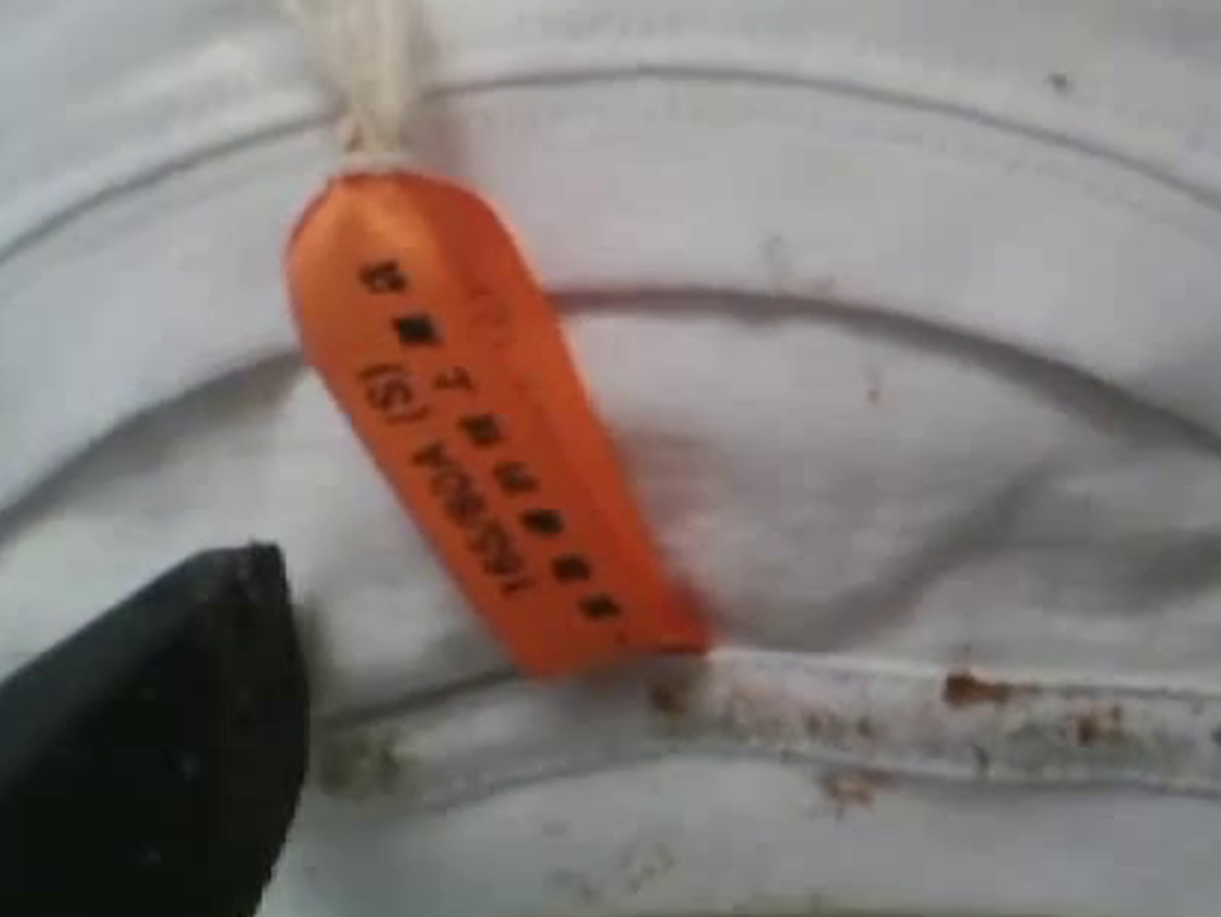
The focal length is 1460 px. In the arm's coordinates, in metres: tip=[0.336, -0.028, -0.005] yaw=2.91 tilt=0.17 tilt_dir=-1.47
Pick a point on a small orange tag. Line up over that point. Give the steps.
Small orange tag: pixel (427, 326)
Spot straight below the gripper: (846, 591)
Gap right in the image ~ -0.032 m
Gap up in the image ~ 0.026 m
Image right, in the arm's axes = (cos(yaw), sin(yaw)) = (cos(2.91), sin(2.91)) = (-0.973, 0.230)
Image up, in the arm's axes = (-sin(yaw), cos(yaw)) = (-0.230, -0.973)
Move = gap right * image right + gap up * image up = -0.032 * (-0.973, 0.230) + 0.026 * (-0.230, -0.973) = (0.025, -0.033) m
New position = tip + move = (0.336, -0.028) + (0.025, -0.033) = (0.361, -0.061) m
Length of the move = sqrt(0.025**2 + (-0.033)**2) = 0.041 m
Lined up to begin with (within 0.02 m)? 0.041 >= 0.02, so no
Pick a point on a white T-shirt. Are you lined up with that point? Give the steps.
White T-shirt: pixel (1115, 102)
Spot straight below the gripper: (846, 591)
Gap right in the image ~ 0.022 m
Gap up in the image ~ 0.042 m
Image right, in the arm's axes = (cos(yaw), sin(yaw)) = (cos(2.91), sin(2.91)) = (-0.973, 0.230)
Image up, in the arm's axes = (-sin(yaw), cos(yaw)) = (-0.230, -0.973)
Move = gap right * image right + gap up * image up = 0.022 * (-0.973, 0.230) + 0.042 * (-0.230, -0.973) = (-0.031, -0.036) m
New position = tip + move = (0.336, -0.028) + (-0.031, -0.036) = (0.305, -0.064) m
Length of the move = sqrt((-0.031)**2 + (-0.036)**2) = 0.048 m
Lined up (within 0.02 m)? 0.048 >= 0.02, so no
